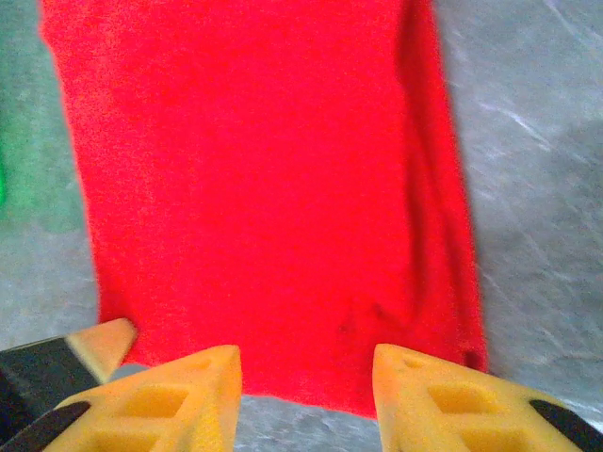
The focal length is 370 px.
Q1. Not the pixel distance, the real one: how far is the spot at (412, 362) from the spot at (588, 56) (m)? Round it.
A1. roughly 0.09 m

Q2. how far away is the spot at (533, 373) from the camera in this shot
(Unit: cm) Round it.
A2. 11 cm or so.

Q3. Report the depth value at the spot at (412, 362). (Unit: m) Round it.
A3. It's 0.08 m away.

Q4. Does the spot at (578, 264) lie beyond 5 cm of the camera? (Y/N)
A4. Y

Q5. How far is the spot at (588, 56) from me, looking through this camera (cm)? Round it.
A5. 9 cm, roughly.

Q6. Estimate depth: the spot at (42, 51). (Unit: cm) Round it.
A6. Maybe 30 cm.

